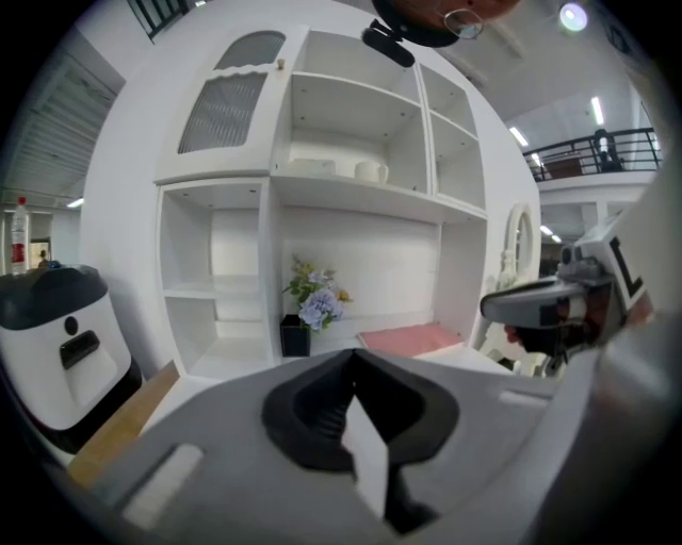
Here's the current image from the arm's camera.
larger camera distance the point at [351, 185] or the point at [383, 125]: The point at [383, 125]
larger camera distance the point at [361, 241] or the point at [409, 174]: The point at [361, 241]
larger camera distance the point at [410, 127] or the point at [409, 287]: The point at [409, 287]
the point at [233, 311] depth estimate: 0.53 meters
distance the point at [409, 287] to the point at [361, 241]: 0.31 meters
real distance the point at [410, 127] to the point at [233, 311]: 0.93 meters
